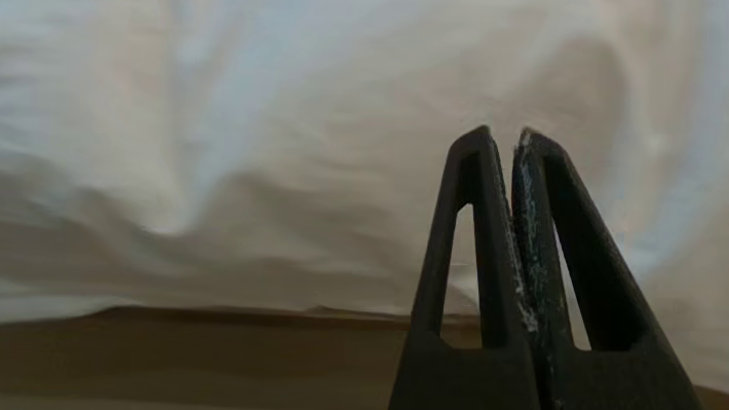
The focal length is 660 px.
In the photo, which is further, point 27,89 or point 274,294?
point 274,294

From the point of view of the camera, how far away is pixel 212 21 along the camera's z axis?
0.378 metres

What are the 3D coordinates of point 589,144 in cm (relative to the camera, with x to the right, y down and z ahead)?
(12.0, -3.2, 33.8)

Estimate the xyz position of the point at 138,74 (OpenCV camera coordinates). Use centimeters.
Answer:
(-12.2, -7.2, 37.9)

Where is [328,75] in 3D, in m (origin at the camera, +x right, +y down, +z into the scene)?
(-0.018, -0.068, 0.347)

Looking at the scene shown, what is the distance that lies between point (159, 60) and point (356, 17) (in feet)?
0.378

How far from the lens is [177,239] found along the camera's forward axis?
0.387 metres

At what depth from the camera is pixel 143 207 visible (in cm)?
38.0

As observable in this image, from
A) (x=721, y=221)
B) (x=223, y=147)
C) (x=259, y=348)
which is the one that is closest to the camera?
(x=721, y=221)

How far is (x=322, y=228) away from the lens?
0.387 meters

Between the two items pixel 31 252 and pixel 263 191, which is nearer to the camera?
pixel 263 191

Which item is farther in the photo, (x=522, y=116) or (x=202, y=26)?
(x=202, y=26)

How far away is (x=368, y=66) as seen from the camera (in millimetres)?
341

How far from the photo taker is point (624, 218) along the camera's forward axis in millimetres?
340

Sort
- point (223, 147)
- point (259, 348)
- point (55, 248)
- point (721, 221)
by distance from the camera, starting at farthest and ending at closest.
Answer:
point (259, 348)
point (55, 248)
point (223, 147)
point (721, 221)

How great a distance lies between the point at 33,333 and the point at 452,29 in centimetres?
64.8

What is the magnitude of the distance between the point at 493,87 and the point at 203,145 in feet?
0.522

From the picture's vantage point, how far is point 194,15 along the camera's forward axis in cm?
38.2

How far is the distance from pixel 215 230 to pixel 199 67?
90 mm

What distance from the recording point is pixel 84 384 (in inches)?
33.50

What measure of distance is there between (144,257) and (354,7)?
19.5 cm

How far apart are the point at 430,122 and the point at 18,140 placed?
0.717 ft

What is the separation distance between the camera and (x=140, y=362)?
796 mm
